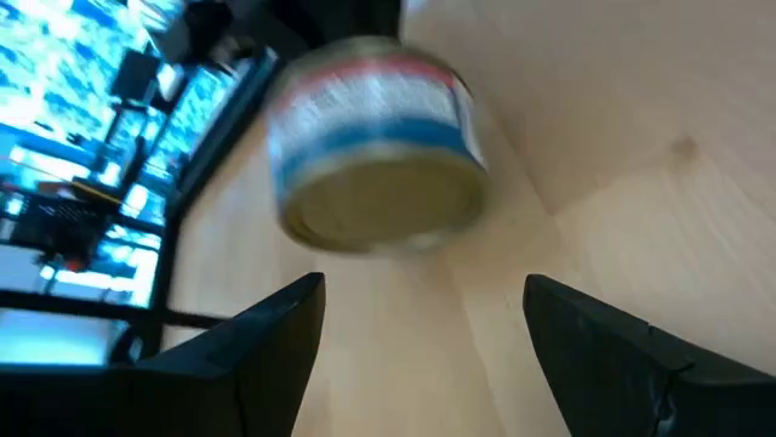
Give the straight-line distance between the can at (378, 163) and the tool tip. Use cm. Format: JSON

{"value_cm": 3.9}

